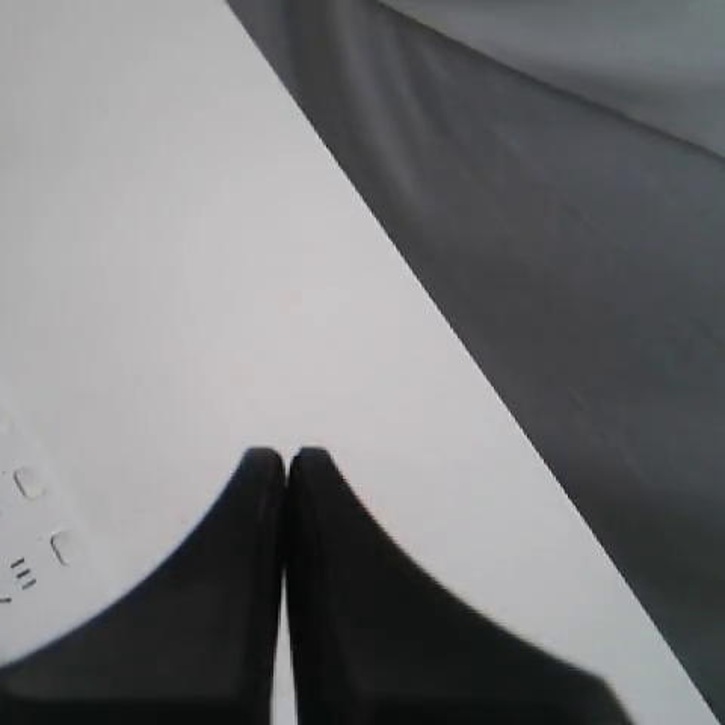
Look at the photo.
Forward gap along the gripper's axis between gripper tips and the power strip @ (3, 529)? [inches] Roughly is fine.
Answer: 10 in
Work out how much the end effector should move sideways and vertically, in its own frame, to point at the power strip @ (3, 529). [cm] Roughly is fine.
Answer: 15 cm to the left; 17 cm down
